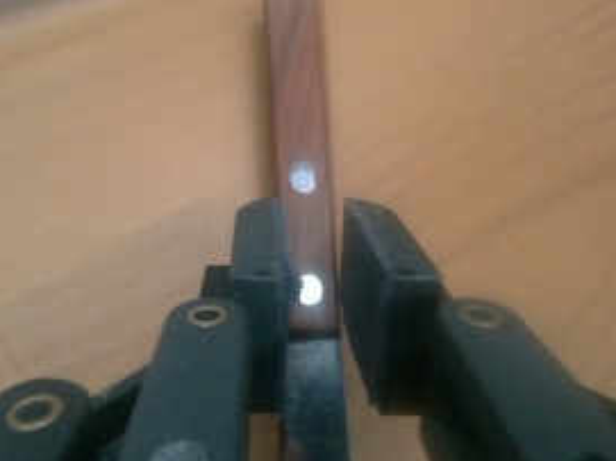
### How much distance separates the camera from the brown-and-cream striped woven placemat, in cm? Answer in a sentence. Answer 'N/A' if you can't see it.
N/A

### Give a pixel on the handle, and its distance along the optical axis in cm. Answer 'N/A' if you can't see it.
column 296, row 98, 11.4 cm

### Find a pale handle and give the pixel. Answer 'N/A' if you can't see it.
N/A

